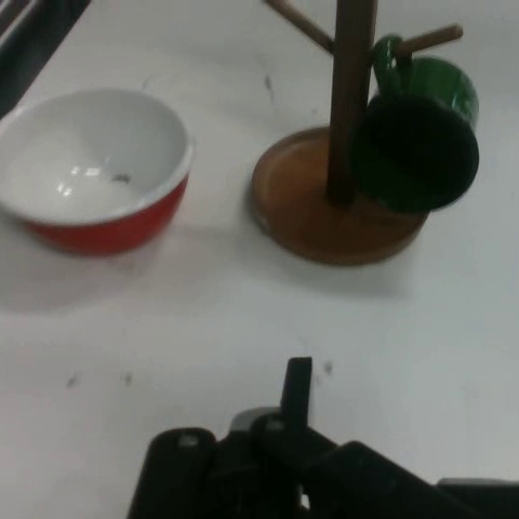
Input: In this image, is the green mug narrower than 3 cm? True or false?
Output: false
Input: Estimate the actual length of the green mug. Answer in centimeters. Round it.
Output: 11 cm
